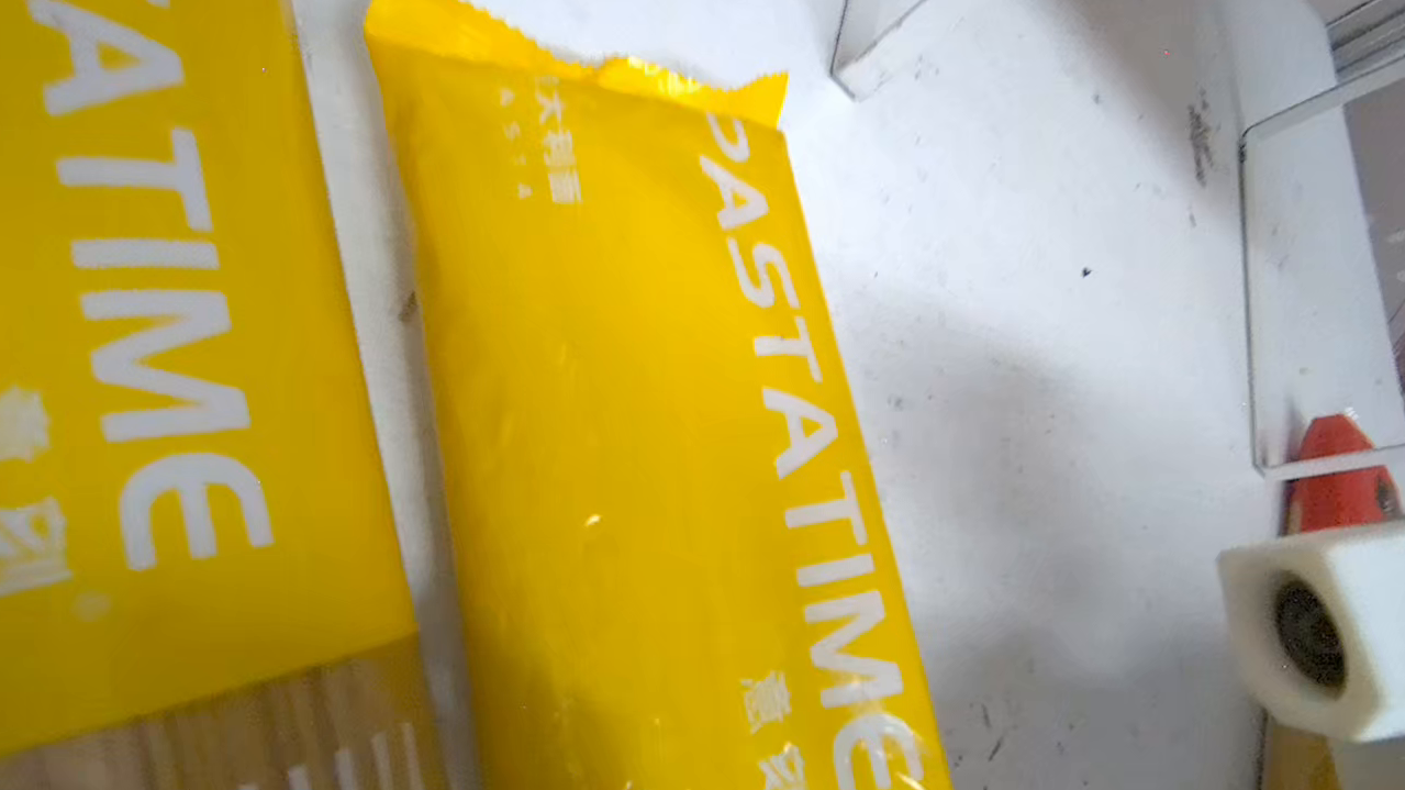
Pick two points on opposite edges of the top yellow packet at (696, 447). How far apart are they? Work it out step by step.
Real size ≈ 8.1 cm
Opposite edges: (447, 490), (856, 421)
Apparent size = √((856 − 447)² + (490 − 421)²) = 415 px
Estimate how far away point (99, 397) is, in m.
0.089
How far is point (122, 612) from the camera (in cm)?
8.7
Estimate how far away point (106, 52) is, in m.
0.096
